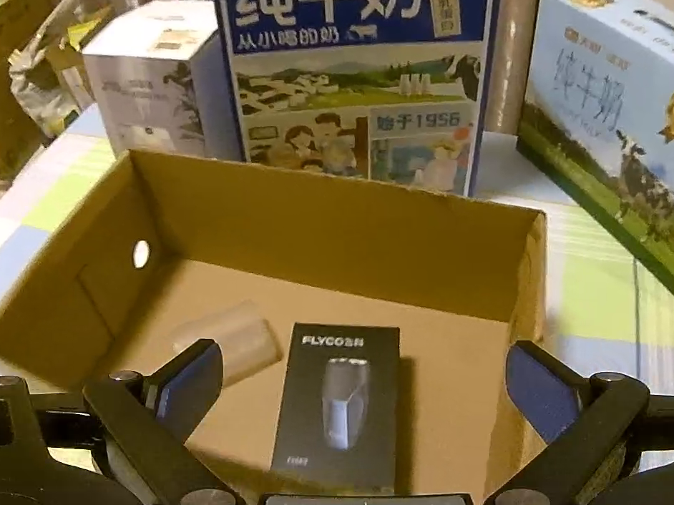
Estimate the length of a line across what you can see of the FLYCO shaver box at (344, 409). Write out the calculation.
Physical size ≈ 7.6 cm
Edges: (281, 407), (395, 411)
Apparent size = sqrt((395 - 281)^2 + (411 - 407)^2) = 114 px
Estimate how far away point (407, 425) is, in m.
0.376
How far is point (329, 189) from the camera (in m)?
0.385
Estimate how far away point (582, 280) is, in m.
0.474
